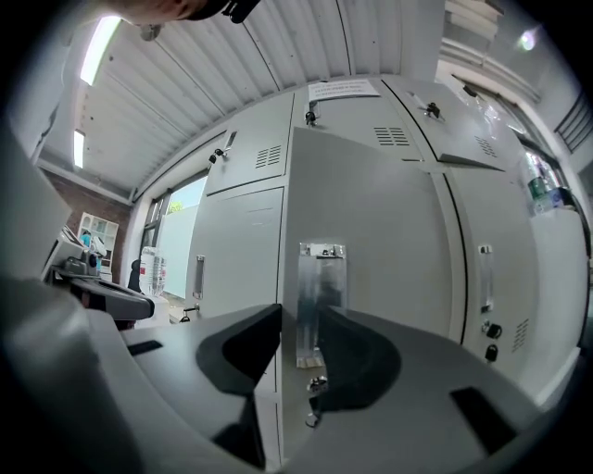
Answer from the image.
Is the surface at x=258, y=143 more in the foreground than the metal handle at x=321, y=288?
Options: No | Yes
No
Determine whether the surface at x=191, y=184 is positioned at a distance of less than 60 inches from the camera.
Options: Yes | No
No
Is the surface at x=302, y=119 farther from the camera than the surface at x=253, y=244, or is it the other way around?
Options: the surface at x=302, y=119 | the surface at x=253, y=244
the surface at x=302, y=119
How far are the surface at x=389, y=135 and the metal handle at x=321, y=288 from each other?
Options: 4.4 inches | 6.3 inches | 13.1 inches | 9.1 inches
13.1 inches
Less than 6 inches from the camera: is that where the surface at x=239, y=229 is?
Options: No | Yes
No
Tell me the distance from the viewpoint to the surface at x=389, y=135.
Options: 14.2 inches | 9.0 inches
9.0 inches
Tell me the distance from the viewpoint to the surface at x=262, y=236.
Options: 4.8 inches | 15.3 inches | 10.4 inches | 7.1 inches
10.4 inches
